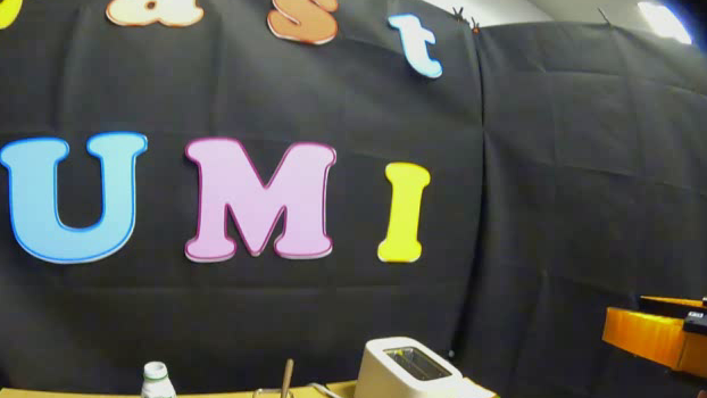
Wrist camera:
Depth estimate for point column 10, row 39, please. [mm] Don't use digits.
five hundred nineteen millimetres

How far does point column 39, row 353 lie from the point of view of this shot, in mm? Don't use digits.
five hundred eleven millimetres

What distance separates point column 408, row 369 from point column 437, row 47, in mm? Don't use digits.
one thousand sixty-two millimetres

